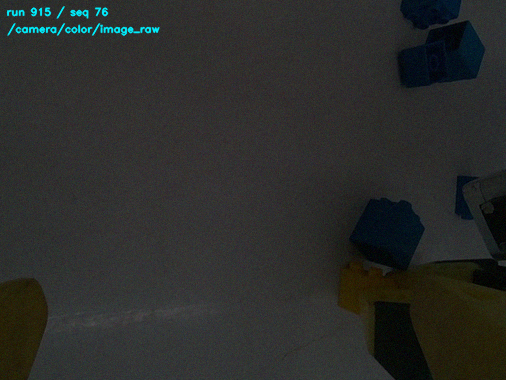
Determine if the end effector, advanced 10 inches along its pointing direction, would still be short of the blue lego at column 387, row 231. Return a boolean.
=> false
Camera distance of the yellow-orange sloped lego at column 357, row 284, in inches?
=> approx. 10 inches
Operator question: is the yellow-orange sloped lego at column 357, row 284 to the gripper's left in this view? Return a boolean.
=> false
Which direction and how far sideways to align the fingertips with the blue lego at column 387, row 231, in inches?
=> 4 inches right
